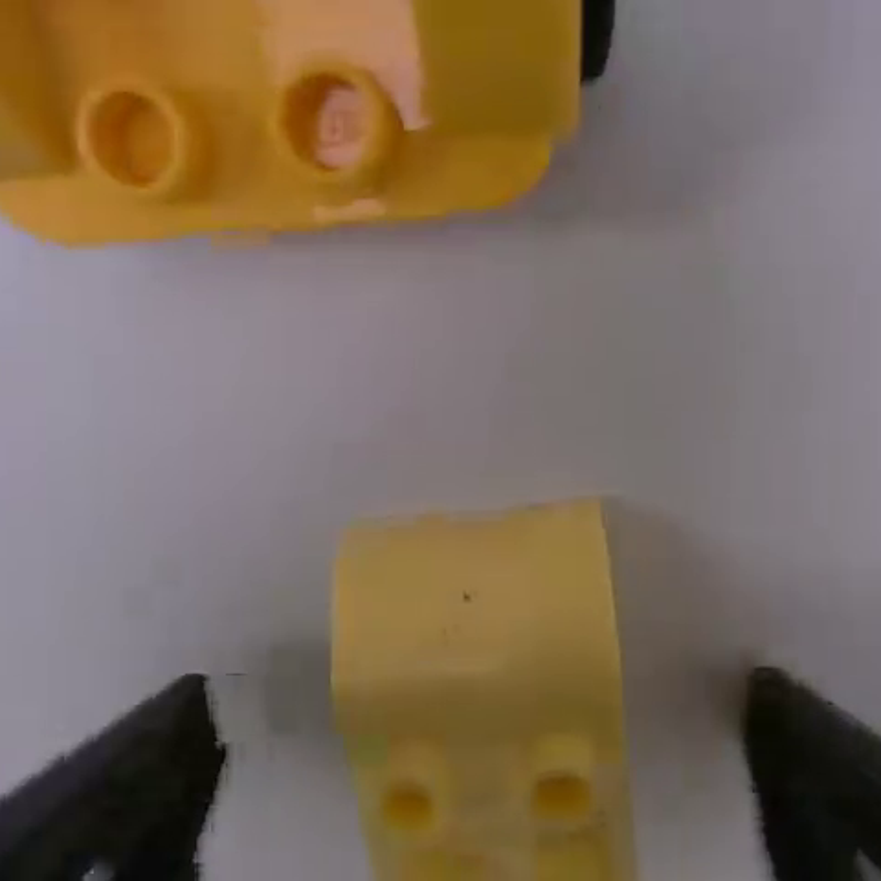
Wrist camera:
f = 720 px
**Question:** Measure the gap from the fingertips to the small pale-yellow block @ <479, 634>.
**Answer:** Around 1.1 inches to the small pale-yellow block @ <479, 634>.

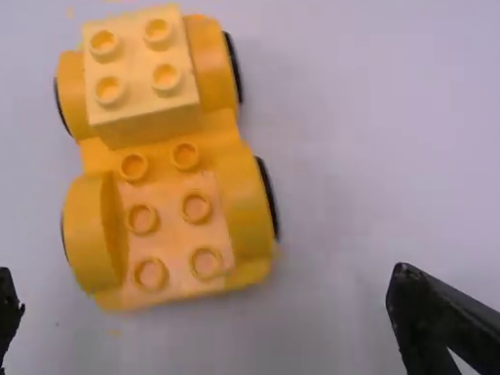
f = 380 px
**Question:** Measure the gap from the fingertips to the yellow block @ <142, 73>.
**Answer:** Around 2.4 inches to the yellow block @ <142, 73>.

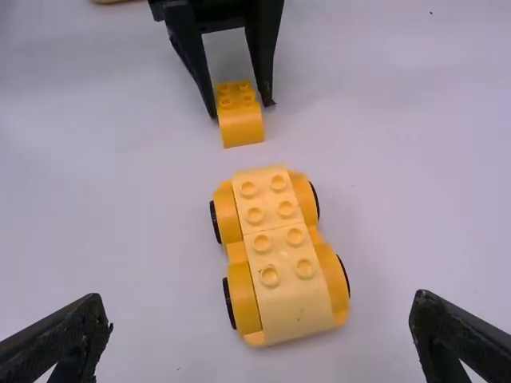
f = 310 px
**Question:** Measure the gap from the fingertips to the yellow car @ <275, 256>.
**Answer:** Around 2.0 inches to the yellow car @ <275, 256>.

